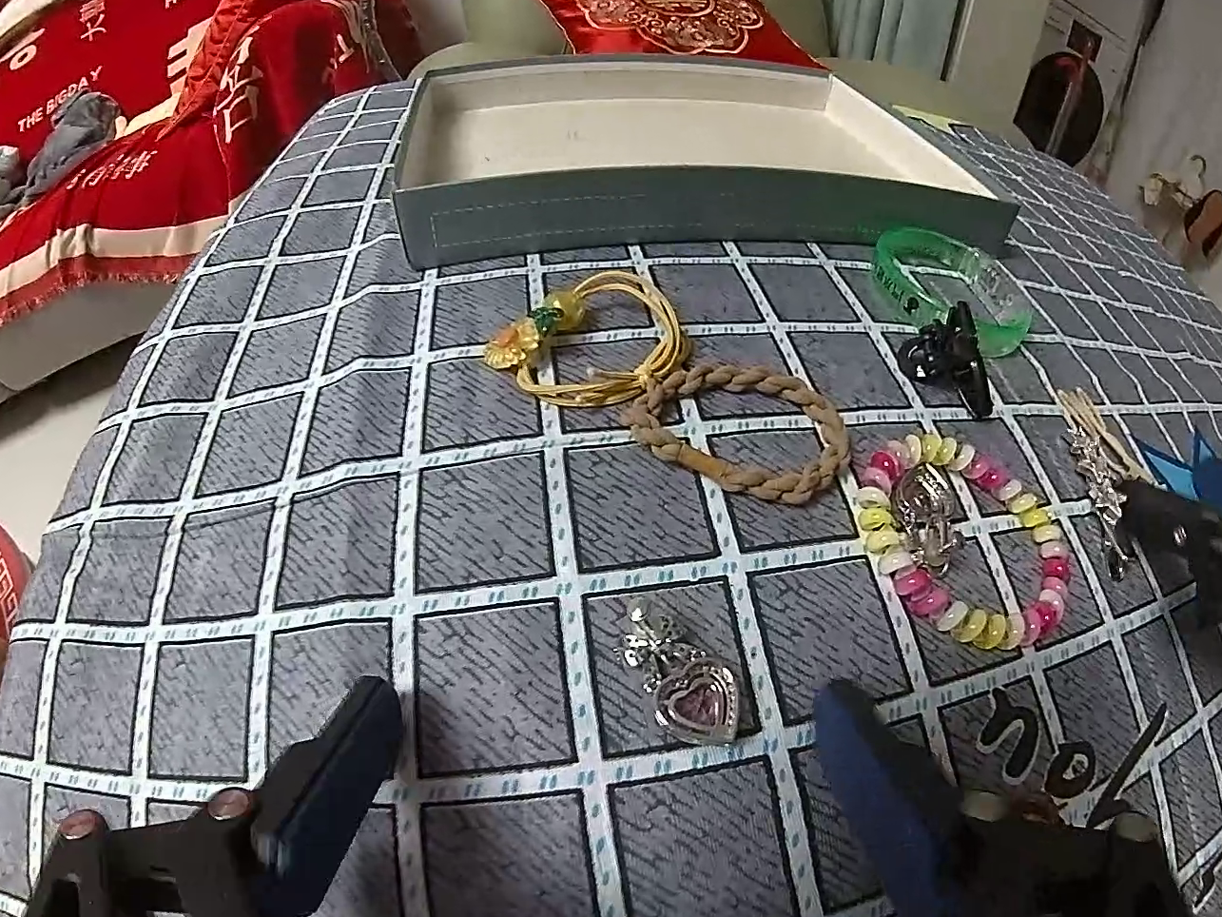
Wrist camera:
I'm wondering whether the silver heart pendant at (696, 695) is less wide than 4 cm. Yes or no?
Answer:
Yes.
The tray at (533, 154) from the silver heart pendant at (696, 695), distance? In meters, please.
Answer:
About 0.27 m.
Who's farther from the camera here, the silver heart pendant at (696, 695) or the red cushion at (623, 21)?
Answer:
The red cushion.
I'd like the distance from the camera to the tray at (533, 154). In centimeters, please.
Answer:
About 26 cm.
